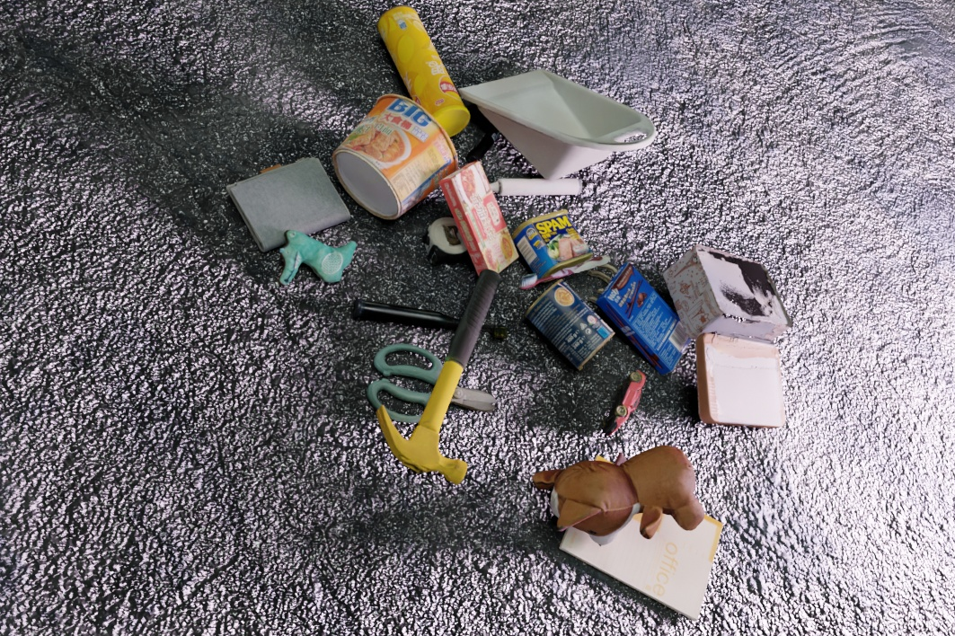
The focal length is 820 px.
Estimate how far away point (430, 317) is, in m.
1.105
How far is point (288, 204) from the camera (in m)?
1.093
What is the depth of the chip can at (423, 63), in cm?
128.9
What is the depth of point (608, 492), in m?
0.983
